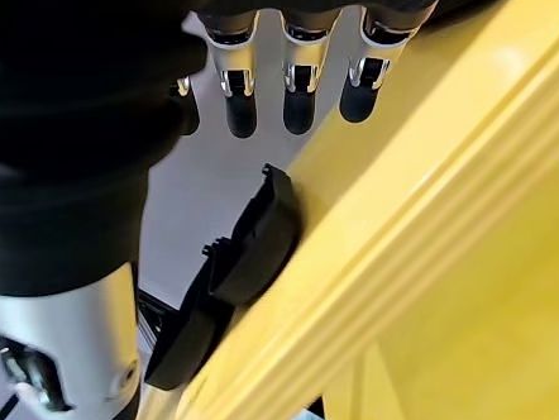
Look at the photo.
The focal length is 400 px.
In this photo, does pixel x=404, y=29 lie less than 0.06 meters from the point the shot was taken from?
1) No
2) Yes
1) No
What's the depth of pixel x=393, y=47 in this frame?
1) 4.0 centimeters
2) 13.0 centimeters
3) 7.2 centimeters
2) 13.0 centimeters
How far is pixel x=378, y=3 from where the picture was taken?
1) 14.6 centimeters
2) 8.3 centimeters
2) 8.3 centimeters
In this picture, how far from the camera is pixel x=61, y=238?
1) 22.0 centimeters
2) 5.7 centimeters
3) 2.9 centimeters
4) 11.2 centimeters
2) 5.7 centimeters
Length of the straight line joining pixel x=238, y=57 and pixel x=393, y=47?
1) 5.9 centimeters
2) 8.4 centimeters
1) 5.9 centimeters
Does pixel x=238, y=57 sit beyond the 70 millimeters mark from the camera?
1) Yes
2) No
1) Yes
